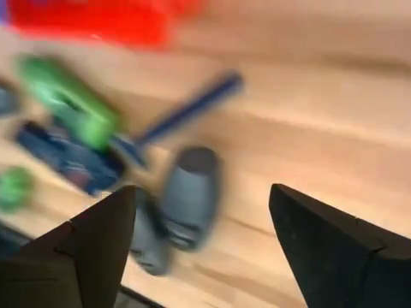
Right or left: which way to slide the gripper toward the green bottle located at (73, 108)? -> Should be left.
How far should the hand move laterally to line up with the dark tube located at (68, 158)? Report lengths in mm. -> Roughly 116 mm left.
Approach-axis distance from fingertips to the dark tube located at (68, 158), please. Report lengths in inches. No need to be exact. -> Approx. 6 in.
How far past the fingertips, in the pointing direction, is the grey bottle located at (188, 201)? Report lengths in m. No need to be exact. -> Close to 0.08 m.
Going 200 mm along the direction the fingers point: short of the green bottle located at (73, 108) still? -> No
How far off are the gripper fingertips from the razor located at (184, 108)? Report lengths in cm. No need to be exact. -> Roughly 9 cm.
